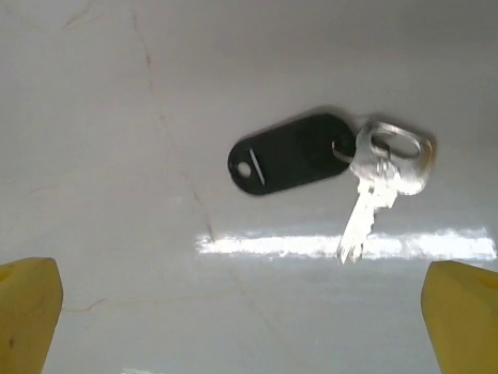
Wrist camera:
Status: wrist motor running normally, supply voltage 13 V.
how far r the fingers from the spot @ <291, 152>
(Unit: centimeters)
Answer: 5.9 centimetres
The spot @ <366, 212>: how far in front of the fingers, along the direction the hand points? (Unit: centimeters)
Answer: 4.4 centimetres
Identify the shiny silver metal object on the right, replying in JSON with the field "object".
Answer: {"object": "key"}
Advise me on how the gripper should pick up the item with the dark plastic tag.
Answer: Grip the tag's sides gently.
Is the spot @ <366, 212> rightward of where the gripper currently is?
Answer: yes
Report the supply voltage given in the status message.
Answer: 13 V
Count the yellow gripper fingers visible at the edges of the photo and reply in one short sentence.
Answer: There are two yellow gripper fingers.
